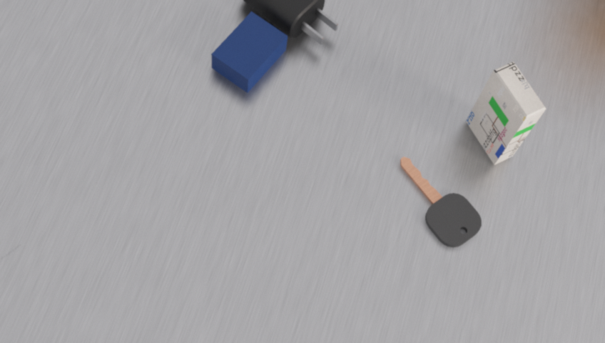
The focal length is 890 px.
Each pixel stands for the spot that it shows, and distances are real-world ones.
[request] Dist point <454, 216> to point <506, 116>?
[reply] 60 mm.
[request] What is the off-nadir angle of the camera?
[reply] 24 degrees.
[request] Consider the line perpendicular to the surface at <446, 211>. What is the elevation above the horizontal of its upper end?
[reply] 90 degrees.
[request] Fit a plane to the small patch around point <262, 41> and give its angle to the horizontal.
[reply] 0 degrees.
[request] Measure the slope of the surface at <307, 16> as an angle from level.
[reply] 89 degrees.
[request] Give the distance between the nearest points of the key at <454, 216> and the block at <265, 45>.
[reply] 91 mm.
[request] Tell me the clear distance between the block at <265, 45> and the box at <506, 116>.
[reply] 110 mm.
